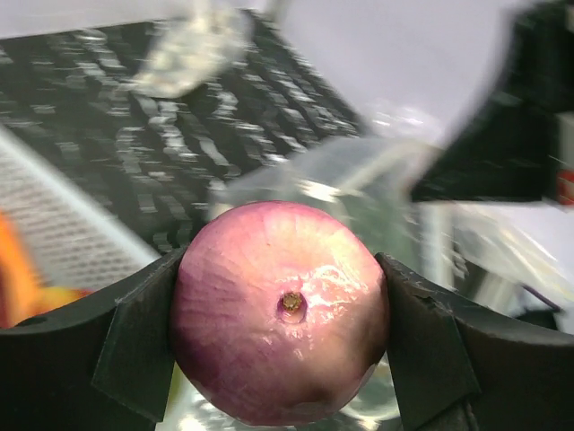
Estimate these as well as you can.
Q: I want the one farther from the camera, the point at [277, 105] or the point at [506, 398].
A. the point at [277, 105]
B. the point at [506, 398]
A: A
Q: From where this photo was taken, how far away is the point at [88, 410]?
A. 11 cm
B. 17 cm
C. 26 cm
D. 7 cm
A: D
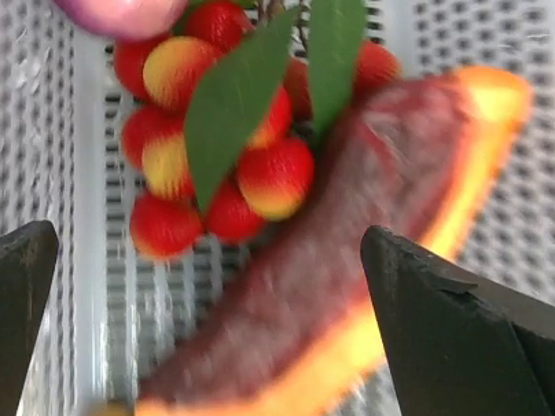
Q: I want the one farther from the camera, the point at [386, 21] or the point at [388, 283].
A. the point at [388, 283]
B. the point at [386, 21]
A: B
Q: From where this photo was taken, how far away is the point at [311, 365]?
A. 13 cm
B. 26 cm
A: B
